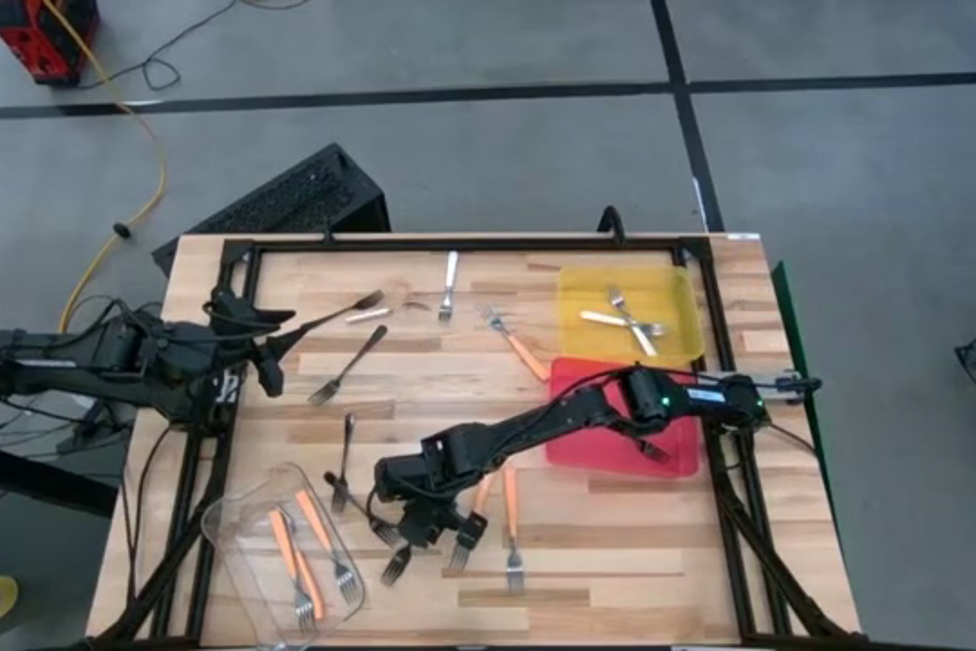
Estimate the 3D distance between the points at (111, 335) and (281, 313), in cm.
22.3
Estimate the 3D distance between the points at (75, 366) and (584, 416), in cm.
66.4
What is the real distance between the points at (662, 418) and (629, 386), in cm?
5.7
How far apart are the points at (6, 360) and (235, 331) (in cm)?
31.0
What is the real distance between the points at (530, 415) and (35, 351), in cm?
65.1
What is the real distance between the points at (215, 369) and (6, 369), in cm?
28.5
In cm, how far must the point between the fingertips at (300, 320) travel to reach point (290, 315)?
1.8
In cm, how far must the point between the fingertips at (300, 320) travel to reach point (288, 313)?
2.2
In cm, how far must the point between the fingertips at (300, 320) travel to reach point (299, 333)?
3.1
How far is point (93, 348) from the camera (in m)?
0.72
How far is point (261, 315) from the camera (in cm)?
84.1
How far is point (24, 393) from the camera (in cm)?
84.5
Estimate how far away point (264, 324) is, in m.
0.86
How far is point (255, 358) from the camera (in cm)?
80.7
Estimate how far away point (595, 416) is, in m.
0.71
